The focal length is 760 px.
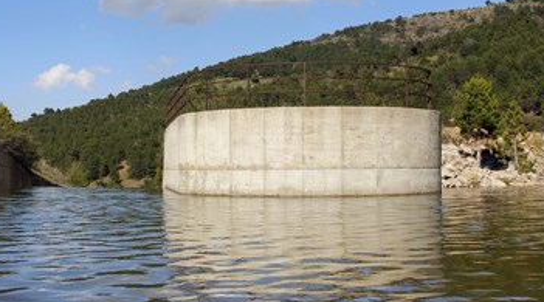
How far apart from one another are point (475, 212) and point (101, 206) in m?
10.5

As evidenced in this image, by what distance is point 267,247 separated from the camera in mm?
11465

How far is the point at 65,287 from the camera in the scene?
26.1 ft

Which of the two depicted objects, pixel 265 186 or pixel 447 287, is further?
pixel 265 186

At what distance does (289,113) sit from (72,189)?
59.5ft

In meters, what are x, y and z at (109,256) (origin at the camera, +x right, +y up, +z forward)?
(-2.28, -1.48, 10.57)

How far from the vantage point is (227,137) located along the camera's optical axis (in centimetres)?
2475

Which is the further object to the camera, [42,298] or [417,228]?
[417,228]

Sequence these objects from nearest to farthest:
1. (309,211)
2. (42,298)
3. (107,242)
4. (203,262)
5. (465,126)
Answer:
(42,298)
(203,262)
(107,242)
(309,211)
(465,126)

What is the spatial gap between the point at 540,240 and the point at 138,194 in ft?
73.7

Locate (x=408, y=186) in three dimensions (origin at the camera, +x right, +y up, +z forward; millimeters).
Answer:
(4304, -1120, 24954)

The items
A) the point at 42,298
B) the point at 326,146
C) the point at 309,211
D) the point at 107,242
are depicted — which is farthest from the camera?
the point at 326,146

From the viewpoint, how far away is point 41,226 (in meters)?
15.1

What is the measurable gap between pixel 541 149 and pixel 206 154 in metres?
42.8

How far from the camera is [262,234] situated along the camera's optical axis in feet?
43.5

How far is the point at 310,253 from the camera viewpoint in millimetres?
10783

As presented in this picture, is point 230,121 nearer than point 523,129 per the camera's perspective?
Yes

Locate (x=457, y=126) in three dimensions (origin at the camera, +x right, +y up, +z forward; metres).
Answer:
(17.37, 2.39, 73.93)

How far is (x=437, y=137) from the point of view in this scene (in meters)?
26.3

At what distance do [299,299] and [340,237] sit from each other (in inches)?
215

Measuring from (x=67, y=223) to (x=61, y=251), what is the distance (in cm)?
504

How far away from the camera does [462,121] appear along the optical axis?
7092 centimetres

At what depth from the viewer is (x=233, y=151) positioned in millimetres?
24649
